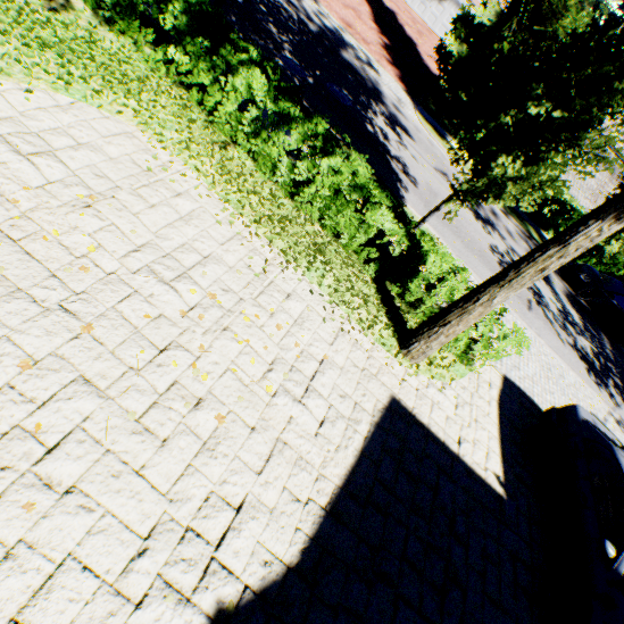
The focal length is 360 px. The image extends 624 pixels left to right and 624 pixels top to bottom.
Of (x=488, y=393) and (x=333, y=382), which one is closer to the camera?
(x=333, y=382)

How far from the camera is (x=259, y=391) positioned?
16.6 feet

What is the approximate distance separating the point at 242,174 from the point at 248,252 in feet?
6.80

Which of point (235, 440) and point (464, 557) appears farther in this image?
point (464, 557)

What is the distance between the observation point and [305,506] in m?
4.62

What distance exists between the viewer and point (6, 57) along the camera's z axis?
539 centimetres

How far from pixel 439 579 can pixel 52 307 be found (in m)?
6.12

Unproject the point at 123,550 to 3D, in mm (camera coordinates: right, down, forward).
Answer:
(-1728, 2176, 3401)

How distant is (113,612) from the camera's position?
10.4 ft

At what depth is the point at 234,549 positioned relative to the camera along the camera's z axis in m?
3.93

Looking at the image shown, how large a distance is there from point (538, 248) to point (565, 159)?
154 inches

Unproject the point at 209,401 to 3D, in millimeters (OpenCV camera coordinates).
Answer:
(-1277, 1110, 4571)

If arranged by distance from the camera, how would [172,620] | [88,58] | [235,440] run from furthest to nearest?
[88,58] > [235,440] > [172,620]

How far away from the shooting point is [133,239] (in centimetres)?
509

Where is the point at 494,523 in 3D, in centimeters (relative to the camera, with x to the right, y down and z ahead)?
(316, 364, 647)

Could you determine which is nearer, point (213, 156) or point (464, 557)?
point (464, 557)

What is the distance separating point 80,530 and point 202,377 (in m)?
1.88

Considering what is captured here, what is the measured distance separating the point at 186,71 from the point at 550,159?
8.43 m

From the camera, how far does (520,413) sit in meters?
8.94

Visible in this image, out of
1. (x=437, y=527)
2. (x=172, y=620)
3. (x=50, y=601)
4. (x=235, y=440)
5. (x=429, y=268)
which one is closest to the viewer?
(x=50, y=601)

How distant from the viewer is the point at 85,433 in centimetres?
366

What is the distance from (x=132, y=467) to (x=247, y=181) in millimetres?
5529

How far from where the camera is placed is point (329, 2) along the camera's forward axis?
66.6 ft
